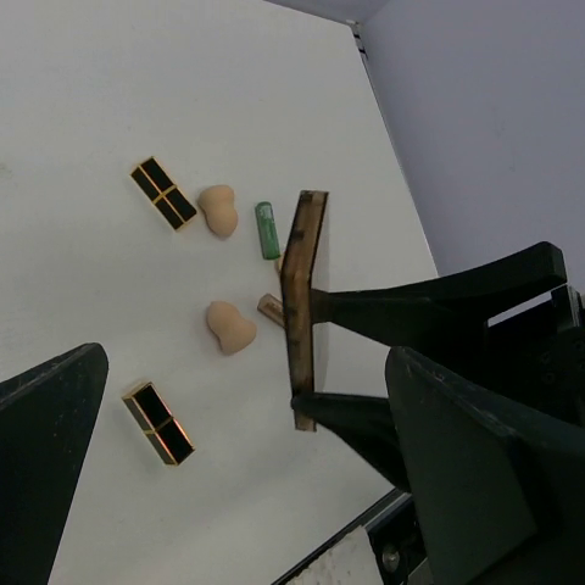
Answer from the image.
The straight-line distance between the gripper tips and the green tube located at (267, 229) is 42 cm.
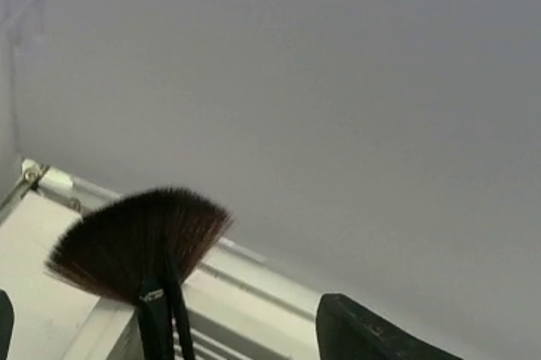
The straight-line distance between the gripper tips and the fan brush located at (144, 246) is 9 cm.
